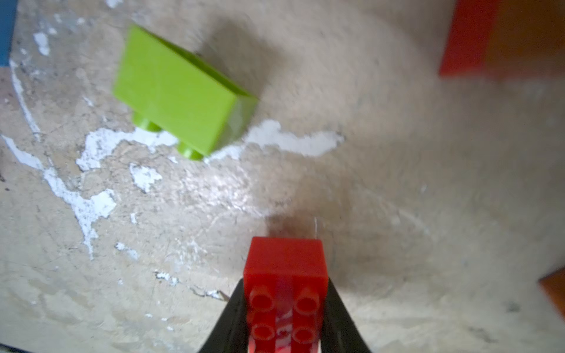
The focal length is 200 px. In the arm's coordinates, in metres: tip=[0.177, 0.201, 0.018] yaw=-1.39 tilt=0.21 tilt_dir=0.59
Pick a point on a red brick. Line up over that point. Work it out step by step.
Red brick: at (286, 262)
Spot straight below the gripper: (282, 289)
Offset right in the image ≈ 0.002 m
Offset up in the image ≈ 0.023 m
Image right, in the arm's axes = (cos(yaw), sin(yaw)) = (cos(-1.39), sin(-1.39)) = (0.180, -0.984)
Image up, in the arm's axes = (-sin(yaw), cos(yaw)) = (0.984, 0.180)
Move = offset right × image right + offset up × image up = 0.002 × (0.180, -0.984) + 0.023 × (0.984, 0.180) = (0.023, 0.002) m
New position = tip + move = (0.177, 0.201) + (0.023, 0.002) = (0.200, 0.203) m
Length of the move = √(0.023² + 0.002²) = 0.023 m
Lined up to begin with (within 0.02 m)? 0.023 ≥ 0.02, so no
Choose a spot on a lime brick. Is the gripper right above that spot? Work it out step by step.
Lime brick: at (180, 91)
Spot straight below the gripper: (282, 289)
Offset right in the image ≈ -0.027 m
Offset up in the image ≈ 0.080 m
Image right, in the arm's axes = (cos(yaw), sin(yaw)) = (cos(-1.39), sin(-1.39)) = (0.180, -0.984)
Image up, in the arm's axes = (-sin(yaw), cos(yaw)) = (0.984, 0.180)
Move = offset right × image right + offset up × image up = -0.027 × (0.180, -0.984) + 0.080 × (0.984, 0.180) = (0.074, 0.041) m
New position = tip + move = (0.177, 0.201) + (0.074, 0.041) = (0.251, 0.242) m
Length of the move = √(0.074² + 0.041²) = 0.085 m
Lined up (within 0.02 m)? 0.085 ≥ 0.02, so no
